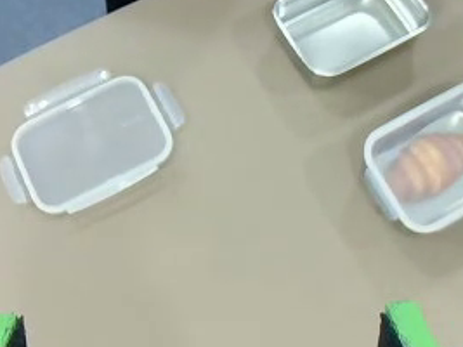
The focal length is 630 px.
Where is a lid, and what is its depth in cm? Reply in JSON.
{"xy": [97, 136], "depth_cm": 76.9}
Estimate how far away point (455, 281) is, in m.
0.699
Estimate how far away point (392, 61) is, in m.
0.798
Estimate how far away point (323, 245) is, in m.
0.721
